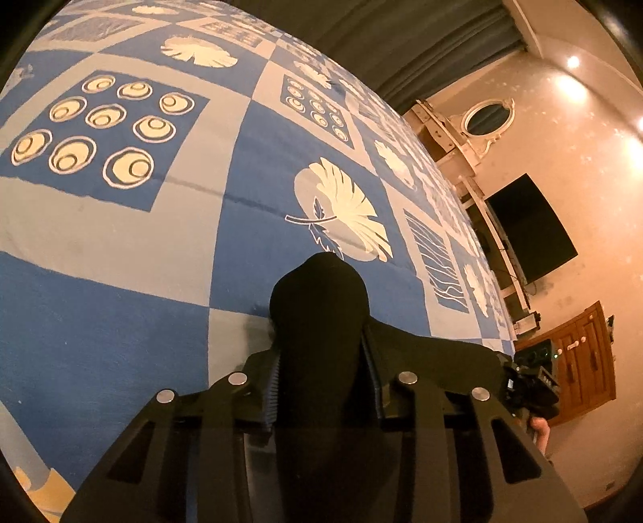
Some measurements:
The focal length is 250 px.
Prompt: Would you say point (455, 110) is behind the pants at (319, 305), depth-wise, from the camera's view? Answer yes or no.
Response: Yes

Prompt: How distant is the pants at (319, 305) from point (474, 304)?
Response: 17.6 inches

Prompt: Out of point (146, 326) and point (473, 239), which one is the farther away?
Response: Point (473, 239)

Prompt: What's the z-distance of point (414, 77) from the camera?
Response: 83.6 inches

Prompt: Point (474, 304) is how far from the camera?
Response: 16.7 inches

